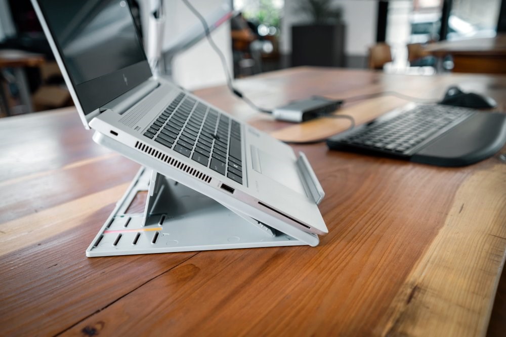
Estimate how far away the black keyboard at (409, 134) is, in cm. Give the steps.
Edges: (327, 143), (474, 111)
Physical size ≈ 29.7 cm
Apparent size = sqrt((474 - 327)^2 + (143 - 111)^2) = 150 px
Focal length ≈ 370 px
Distance = focal length * physical size / apparent size = 370 * 29.7 / 150 = 73.3 cm
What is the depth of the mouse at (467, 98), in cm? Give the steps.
Edges: (443, 95), (496, 103)
Physical size ≈ 14.3 cm
Apparent size = sqrt((496 - 443)^2 + (103 - 95)^2) = 54 px
Distance = focal length * physical size / apparent size = 370 * 14.3 / 54 = 98.0 cm
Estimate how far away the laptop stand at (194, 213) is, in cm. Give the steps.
Edges: (85, 254), (303, 242)
Physical size ≈ 23.6 cm
Apparent size = sqrt((303 - 85)^2 + (254 - 242)^2) = 218 px
Distance = focal length * physical size / apparent size = 370 * 23.6 / 218 = 40.1 cm
